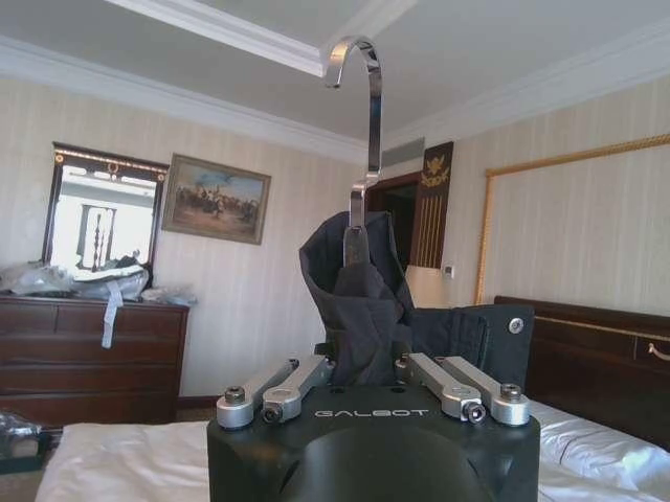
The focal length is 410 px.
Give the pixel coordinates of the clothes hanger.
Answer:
(374, 126)

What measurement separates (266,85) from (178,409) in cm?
260.2

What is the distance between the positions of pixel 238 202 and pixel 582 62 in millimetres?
2595

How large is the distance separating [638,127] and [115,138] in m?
3.30

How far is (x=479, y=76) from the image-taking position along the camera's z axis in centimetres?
256.1

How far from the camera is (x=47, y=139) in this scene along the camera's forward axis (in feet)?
9.41

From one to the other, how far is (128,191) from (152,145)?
0.42m

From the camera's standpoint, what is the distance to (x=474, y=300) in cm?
268.2

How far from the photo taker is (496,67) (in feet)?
7.97

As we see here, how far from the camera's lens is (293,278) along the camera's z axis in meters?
3.78

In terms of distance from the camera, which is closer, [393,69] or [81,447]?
[81,447]

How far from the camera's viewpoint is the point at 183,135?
3300 mm

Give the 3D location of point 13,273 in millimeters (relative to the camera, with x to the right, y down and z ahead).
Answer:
(-1969, 107, 2481)

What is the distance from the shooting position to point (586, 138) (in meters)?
2.15

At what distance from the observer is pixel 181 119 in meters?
3.29

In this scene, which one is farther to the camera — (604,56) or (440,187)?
(440,187)

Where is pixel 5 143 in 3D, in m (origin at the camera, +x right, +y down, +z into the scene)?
(-2.237, -0.757, 2.758)

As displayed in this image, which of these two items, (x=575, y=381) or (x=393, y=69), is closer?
(x=575, y=381)
